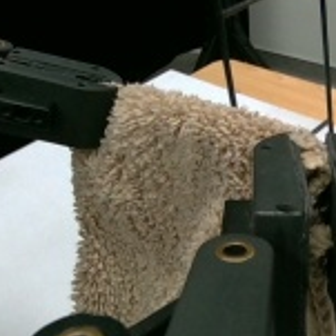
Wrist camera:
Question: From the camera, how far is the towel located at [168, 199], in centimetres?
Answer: 15.9 cm from the camera.

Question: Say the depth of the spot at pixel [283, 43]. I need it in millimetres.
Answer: Around 1840 mm.

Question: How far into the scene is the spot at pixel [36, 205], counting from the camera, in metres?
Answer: Estimated at 0.507 m.

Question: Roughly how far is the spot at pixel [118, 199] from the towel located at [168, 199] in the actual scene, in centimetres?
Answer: They're about 2.2 cm apart.

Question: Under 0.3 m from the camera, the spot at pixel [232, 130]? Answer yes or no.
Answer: yes

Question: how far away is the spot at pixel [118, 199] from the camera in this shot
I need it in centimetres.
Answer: The spot at pixel [118, 199] sits about 17.3 cm away.

